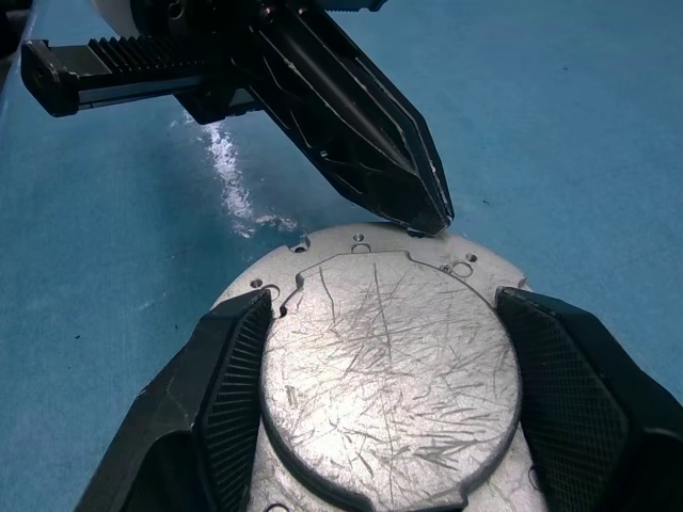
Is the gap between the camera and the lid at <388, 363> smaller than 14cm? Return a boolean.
true
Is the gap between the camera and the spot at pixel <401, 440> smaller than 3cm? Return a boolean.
false
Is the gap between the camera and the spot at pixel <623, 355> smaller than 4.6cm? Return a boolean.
false
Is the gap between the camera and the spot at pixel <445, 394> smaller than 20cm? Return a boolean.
true
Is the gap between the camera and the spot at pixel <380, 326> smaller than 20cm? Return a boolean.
true
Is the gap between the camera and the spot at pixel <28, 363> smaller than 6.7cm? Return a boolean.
false
